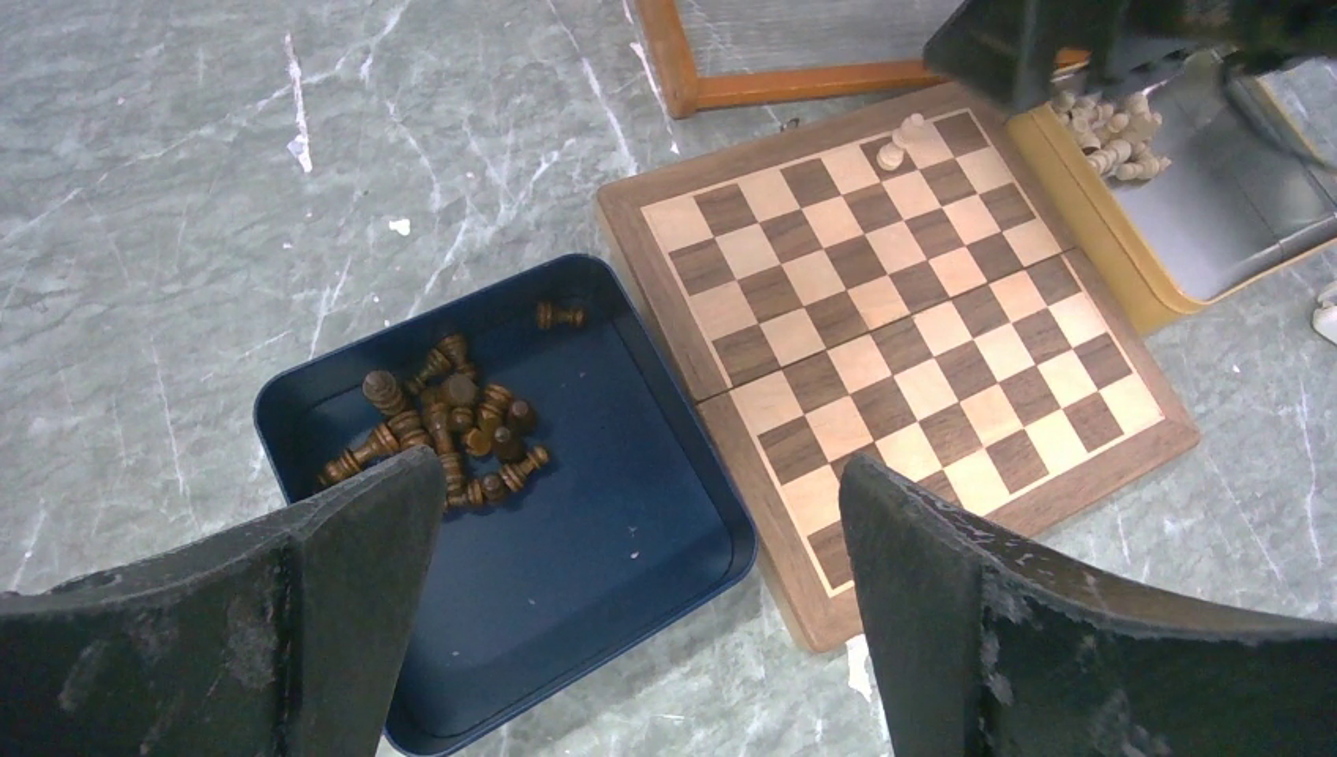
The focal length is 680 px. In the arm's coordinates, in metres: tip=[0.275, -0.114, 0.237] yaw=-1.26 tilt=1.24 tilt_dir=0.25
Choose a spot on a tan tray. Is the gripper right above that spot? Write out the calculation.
Tan tray: pixel (1096, 221)
Spot straight below the gripper: (584, 560)
Offset right in the image ≈ 0.315 m
Offset up in the image ≈ 0.214 m
Image right, in the arm's axes = (cos(yaw), sin(yaw)) = (cos(-1.26), sin(-1.26)) = (0.306, -0.952)
Image up, in the arm's axes = (-sin(yaw), cos(yaw)) = (0.952, 0.306)
Move = offset right * image right + offset up * image up = 0.315 * (0.306, -0.952) + 0.214 * (0.952, 0.306) = (0.300, -0.234) m
New position = tip + move = (0.275, -0.114) + (0.300, -0.234) = (0.575, -0.348) m
Length of the move = sqrt(0.300^2 + (-0.234)^2) = 0.380 m
Lined up (within 0.02 m)? 0.380 >= 0.02, so no
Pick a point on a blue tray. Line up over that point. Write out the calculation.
Blue tray: pixel (631, 536)
Spot straight below the gripper: (584, 560)
Offset right in the image ≈ 0.024 m
Offset up in the image ≈ 0.013 m
Image right, in the arm's axes = (cos(yaw), sin(yaw)) = (cos(-1.26), sin(-1.26)) = (0.306, -0.952)
Image up, in the arm's axes = (-sin(yaw), cos(yaw)) = (0.952, 0.306)
Move = offset right * image right + offset up * image up = 0.024 * (0.306, -0.952) + 0.013 * (0.952, 0.306) = (0.020, -0.019) m
New position = tip + move = (0.275, -0.114) + (0.020, -0.019) = (0.295, -0.133) m
Length of the move = sqrt(0.020^2 + (-0.019)^2) = 0.028 m
Lined up already (within 0.02 m)? 0.028 >= 0.02, so no
